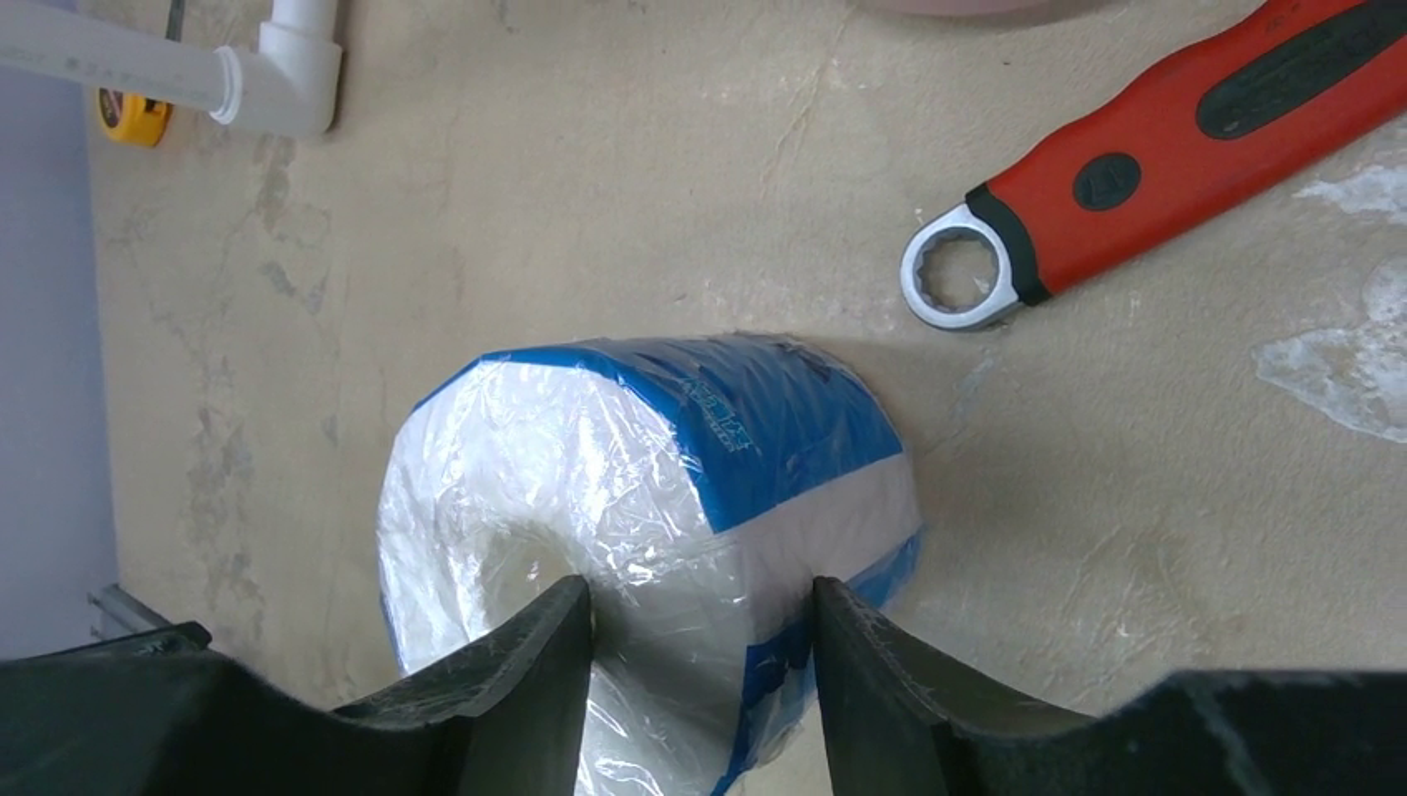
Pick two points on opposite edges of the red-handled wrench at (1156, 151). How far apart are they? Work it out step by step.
Physical span ~ 3.4 cm
Opposite edges: (1123, 91), (1197, 224)
Span in pixels = sqrt((1197 - 1123)**2 + (224 - 91)**2) = 152 px
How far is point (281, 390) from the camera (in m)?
0.414
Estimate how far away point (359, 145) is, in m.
0.349
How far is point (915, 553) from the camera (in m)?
0.202
